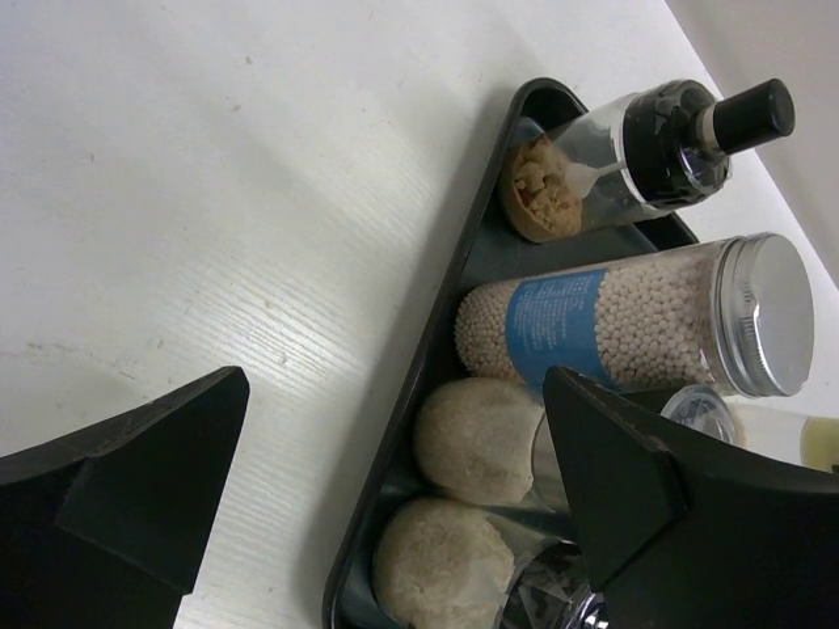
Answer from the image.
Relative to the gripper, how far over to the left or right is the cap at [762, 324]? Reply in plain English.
Taken left-right from the claw, the cap at [762, 324] is located 119 mm to the right.
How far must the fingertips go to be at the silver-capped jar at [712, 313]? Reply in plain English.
Right now, the silver-capped jar at [712, 313] is 111 mm from the gripper tips.
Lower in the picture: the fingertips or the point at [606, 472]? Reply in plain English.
The point at [606, 472] is lower in the picture.
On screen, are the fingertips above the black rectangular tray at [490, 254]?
No.
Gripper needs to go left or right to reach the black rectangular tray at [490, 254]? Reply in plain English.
With respect to the fingers, the black rectangular tray is located on the right.
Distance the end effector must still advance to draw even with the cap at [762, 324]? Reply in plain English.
The remaining forward travel before the fingers are even with the cap at [762, 324] is 22 mm.
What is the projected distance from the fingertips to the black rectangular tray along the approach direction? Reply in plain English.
Looking down the gripper's axis, the fingertips are behind the black rectangular tray by 141 mm.
